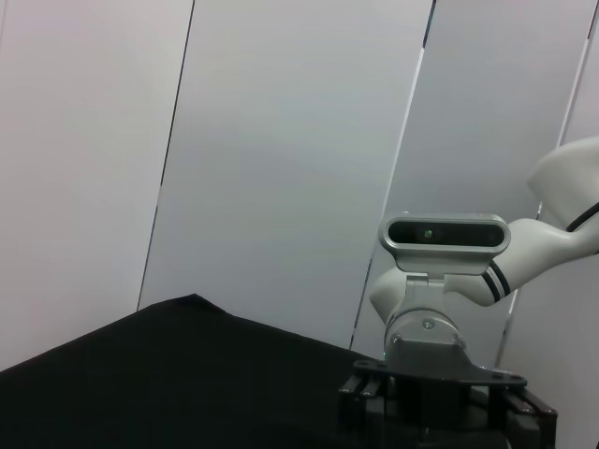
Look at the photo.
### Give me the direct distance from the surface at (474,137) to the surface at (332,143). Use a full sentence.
The vector from the surface at (474,137) to the surface at (332,143) has a length of 2.2 feet.

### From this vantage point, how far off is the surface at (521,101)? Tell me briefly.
The depth of the surface at (521,101) is 4.8 feet.

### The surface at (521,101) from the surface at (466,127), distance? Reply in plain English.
Straight-line distance, the surface at (521,101) to the surface at (466,127): 0.5 feet.

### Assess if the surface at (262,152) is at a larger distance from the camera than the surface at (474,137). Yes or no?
no

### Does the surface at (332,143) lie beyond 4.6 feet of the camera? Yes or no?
no

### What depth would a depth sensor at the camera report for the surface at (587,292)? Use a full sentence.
The distance between the lens and the surface at (587,292) is 4.3 feet.

